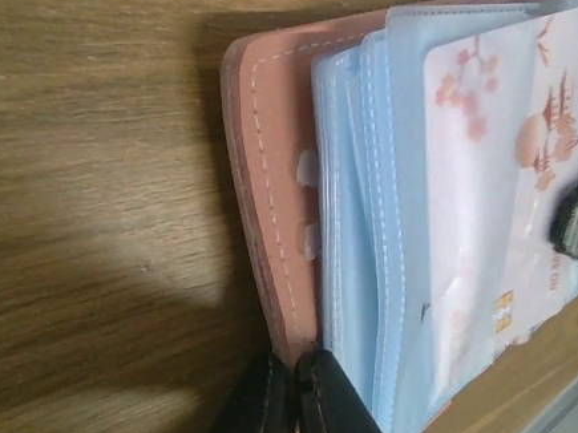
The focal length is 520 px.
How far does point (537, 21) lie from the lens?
114mm

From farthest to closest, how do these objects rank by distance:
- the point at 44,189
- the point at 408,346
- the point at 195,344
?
1. the point at 408,346
2. the point at 195,344
3. the point at 44,189

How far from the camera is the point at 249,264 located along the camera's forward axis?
0.09m

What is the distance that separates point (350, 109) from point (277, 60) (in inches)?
0.54

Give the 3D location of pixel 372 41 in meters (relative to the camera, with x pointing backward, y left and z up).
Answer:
(-0.081, -0.013, 0.027)

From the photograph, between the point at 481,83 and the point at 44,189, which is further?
the point at 481,83

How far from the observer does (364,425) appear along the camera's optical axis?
0.07m

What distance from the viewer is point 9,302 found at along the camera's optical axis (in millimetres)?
65

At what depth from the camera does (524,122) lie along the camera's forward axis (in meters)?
0.12

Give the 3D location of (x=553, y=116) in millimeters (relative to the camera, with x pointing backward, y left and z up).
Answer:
(-126, -65, 25)

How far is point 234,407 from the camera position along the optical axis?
72mm

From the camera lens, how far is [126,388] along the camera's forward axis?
0.08 m

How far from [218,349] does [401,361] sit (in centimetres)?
4.0

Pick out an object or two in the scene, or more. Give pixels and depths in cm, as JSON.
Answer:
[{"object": "stiff card", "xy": [502, 165], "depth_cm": 11.7}]

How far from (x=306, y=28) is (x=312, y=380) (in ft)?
0.18

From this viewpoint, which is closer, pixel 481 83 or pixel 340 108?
pixel 340 108

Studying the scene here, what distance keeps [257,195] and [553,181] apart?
9.1 centimetres

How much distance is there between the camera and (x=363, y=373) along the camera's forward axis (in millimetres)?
101
